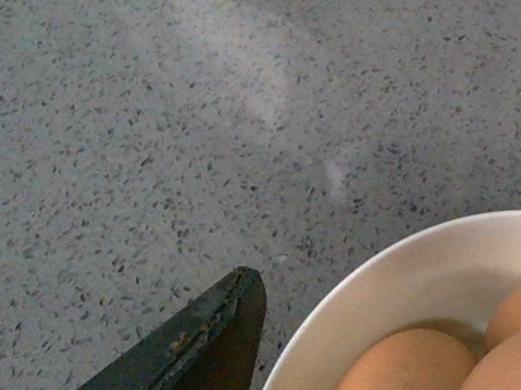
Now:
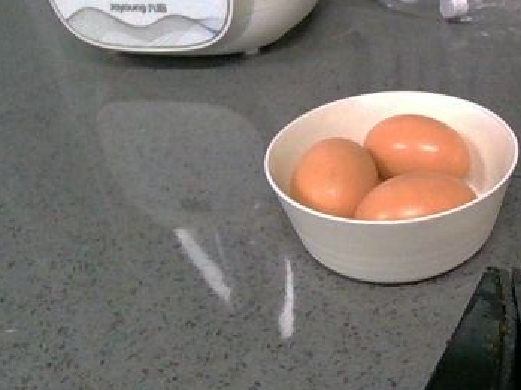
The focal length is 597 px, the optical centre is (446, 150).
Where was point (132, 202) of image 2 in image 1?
[49, 292]
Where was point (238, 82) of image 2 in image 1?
out of view
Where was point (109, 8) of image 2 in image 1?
out of view
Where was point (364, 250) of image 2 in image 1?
out of view
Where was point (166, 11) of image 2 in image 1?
out of view
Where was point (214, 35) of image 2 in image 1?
out of view
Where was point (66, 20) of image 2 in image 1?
out of view
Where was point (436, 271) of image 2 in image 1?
out of view
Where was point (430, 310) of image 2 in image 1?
out of view
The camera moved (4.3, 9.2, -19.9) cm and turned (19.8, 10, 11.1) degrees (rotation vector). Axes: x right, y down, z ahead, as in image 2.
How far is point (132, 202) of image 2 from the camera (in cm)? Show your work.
In image 1: (49, 292)
Lens distortion: small
Without the rotation = (49, 292) rotated by (-19.8, -10, -11.1) degrees = (-160, 714)
Disparity in y = 714 − 202 = 512 px
Pixels from centre = 714 − 150 = 564 px
Depth = (focal length × move down − pixels from centre × move ahead) / disparity = (597 × 9.2 − 564 × (-19.9)) / 512 = (5492.4 − (-11223.6)) / 512 = 16716 / 512 = 32.6 cm
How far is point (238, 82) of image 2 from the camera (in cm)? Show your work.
In image 1: out of view, so can't triangulate
Depth by eye ≈ 46.2 cm
